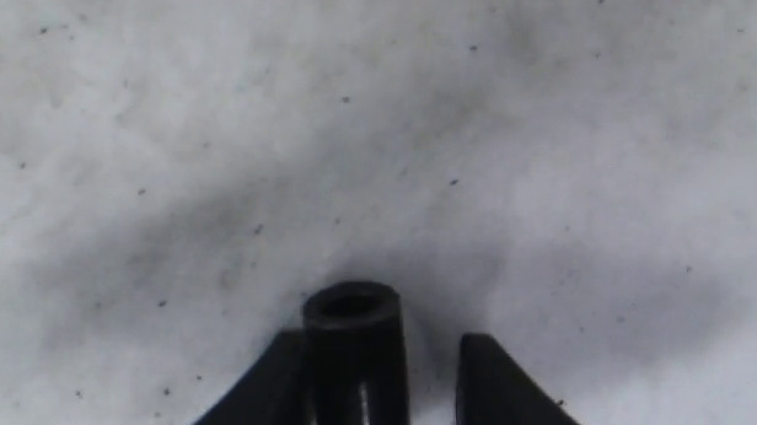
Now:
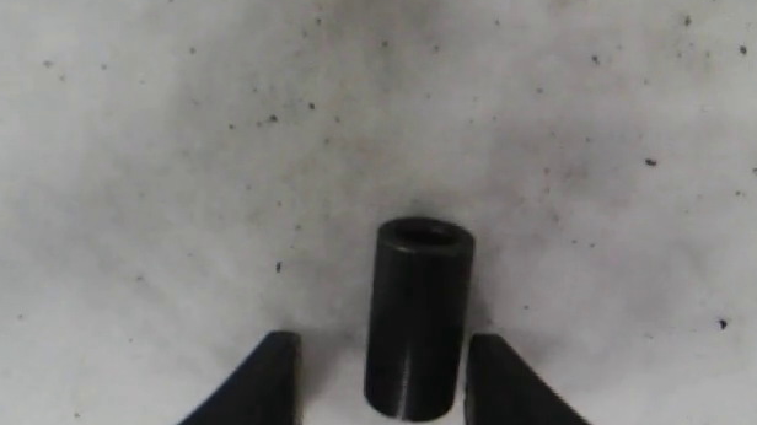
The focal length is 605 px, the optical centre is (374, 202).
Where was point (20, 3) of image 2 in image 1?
out of view
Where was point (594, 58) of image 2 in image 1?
[83, 393]
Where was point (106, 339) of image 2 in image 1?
out of view
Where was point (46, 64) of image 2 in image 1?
out of view
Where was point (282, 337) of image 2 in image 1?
on the gripper
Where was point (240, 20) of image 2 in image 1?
out of view
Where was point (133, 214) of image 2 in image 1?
out of view
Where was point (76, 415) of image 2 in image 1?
out of view
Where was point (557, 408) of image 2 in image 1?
on the gripper
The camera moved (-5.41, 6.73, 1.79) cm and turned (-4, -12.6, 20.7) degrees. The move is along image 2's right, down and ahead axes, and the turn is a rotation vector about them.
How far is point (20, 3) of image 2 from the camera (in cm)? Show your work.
Match in image 1: out of view, so can't triangulate
Depth by eye ≈ 10.5 cm
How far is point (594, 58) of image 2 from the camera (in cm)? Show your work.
Match in image 1: (83, 393)
Lens distortion: small
With the camera's turn undone = (83, 393) rotated by (4, 12.6, -20.7) degrees = (305, 398)
Parallax in y = 398 - 58 = 340 px
Pixels from centre = 398 - 202 = 196 px
Depth = (focal length · move down - pixels from centre · move ahead) / parallax = (605 · 6.73 - 196 · 1.79) / 340 = (4071.65 - 350.84) / 340 = 3720.81 / 340 = 10.9 cm
